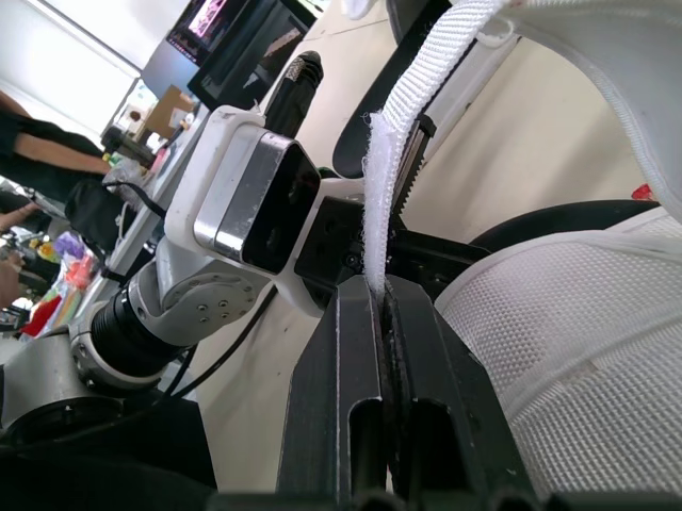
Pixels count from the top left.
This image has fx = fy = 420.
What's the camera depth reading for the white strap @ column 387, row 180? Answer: 7.8 centimetres.
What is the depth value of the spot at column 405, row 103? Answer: 7.6 centimetres.
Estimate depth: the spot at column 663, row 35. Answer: 7.9 centimetres.
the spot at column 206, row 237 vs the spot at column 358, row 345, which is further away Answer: The spot at column 206, row 237.
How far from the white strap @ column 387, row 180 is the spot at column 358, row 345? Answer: 3.1 centimetres.
